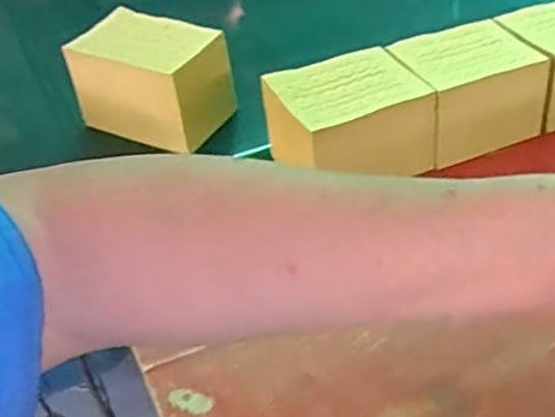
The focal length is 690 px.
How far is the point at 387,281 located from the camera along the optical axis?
274mm

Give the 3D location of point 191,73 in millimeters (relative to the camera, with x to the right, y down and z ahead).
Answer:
(-101, -159, 823)

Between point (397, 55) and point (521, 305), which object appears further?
point (397, 55)

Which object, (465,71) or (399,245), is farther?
(465,71)

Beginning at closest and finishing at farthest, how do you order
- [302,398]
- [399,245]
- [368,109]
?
[399,245] < [302,398] < [368,109]

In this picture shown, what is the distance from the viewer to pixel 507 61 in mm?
805

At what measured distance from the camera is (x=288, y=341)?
62.8 centimetres

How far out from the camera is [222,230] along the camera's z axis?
283mm

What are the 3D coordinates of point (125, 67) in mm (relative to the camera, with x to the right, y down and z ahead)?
(-177, -165, 819)

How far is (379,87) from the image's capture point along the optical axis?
776 millimetres

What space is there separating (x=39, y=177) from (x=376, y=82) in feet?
1.80

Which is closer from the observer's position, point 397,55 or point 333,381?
point 333,381

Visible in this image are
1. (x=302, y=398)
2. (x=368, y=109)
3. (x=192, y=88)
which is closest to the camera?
(x=302, y=398)

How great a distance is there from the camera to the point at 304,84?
0.78 metres

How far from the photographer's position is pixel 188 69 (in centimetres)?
81.4

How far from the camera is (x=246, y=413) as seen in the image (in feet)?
1.92

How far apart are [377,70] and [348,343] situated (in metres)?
0.33

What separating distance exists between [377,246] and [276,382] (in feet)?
1.21

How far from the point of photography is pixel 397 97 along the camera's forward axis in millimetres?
747

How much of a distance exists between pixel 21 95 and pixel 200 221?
71.6 cm

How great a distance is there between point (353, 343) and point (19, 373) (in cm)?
40.6

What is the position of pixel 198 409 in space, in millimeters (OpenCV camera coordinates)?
(-65, 168, 589)
